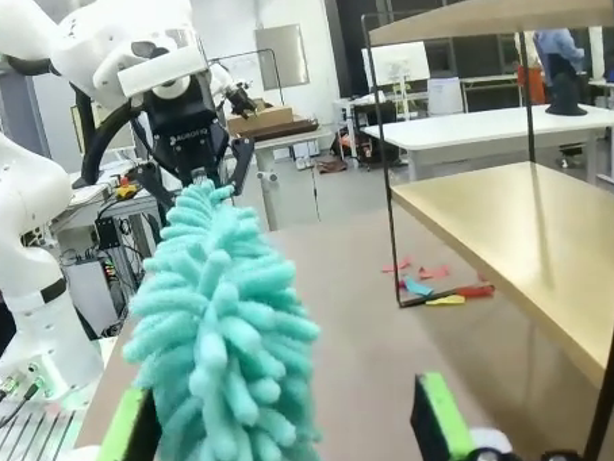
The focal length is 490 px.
Prompt: Give me the depth of the shelf board seen at (534, 253).
[1] 0.170 m
[2] 0.341 m
Response: 2

Prompt: Give me the depth of the spot at pixel (605, 156).
[1] 1.600 m
[2] 2.589 m
[3] 4.190 m
[4] 0.988 m
Response: 3

Prompt: Give me the depth of the spot at pixel (399, 258).
[1] 0.480 m
[2] 0.767 m
Response: 2

